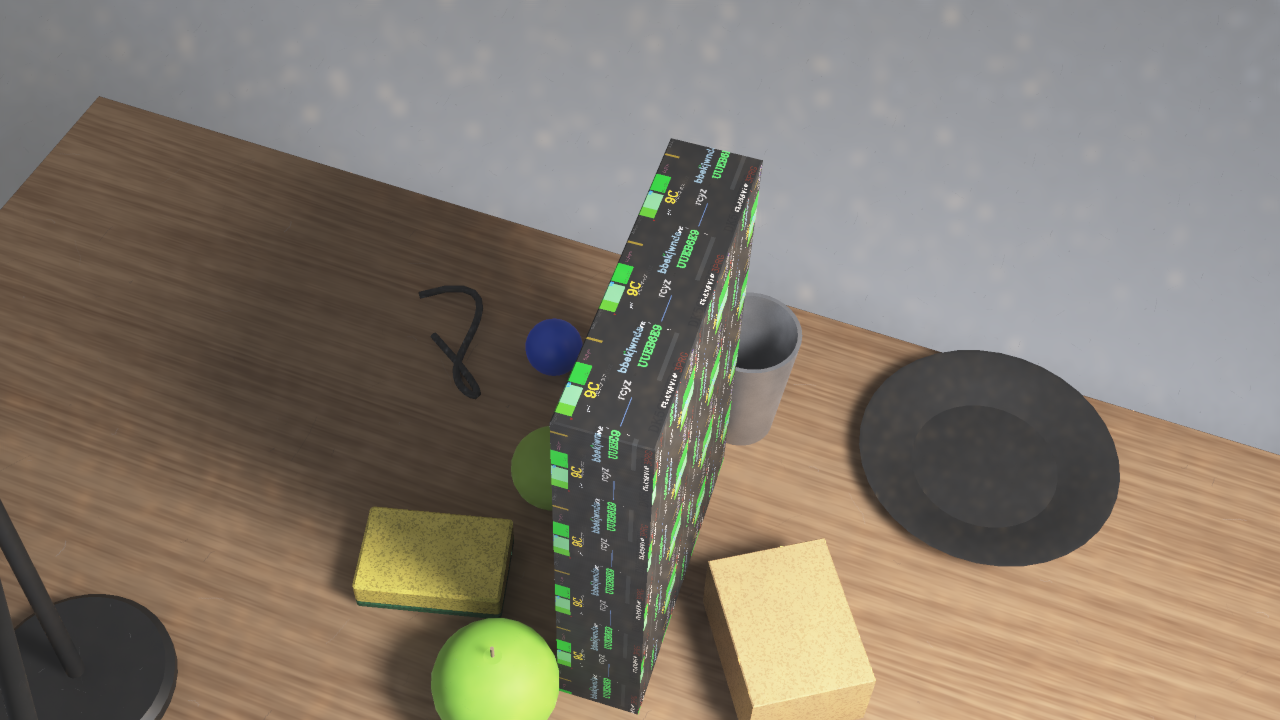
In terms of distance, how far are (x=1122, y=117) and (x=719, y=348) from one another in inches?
59.51

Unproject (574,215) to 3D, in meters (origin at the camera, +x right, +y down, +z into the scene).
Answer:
(-0.089, -0.196, 2.065)

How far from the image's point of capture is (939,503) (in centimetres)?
108.5

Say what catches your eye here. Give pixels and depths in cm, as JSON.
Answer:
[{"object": "box", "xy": [648, 421], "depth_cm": 75.0}]

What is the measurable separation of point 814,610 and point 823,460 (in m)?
0.16

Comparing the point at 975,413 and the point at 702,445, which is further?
the point at 975,413

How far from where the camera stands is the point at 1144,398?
6.252ft

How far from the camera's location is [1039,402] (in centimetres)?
113.3

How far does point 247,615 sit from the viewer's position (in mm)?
1020

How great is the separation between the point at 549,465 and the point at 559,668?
143 mm

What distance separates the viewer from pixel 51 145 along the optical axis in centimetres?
211.7

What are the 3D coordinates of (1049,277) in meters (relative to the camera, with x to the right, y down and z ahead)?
(0.544, -0.110, 2.022)

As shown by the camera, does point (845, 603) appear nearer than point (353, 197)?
Yes

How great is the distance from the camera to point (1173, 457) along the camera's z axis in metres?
1.12

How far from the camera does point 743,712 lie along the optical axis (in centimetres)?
96.3

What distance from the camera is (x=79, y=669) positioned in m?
0.97

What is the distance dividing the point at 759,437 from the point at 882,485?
0.10m

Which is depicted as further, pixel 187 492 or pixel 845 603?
pixel 187 492
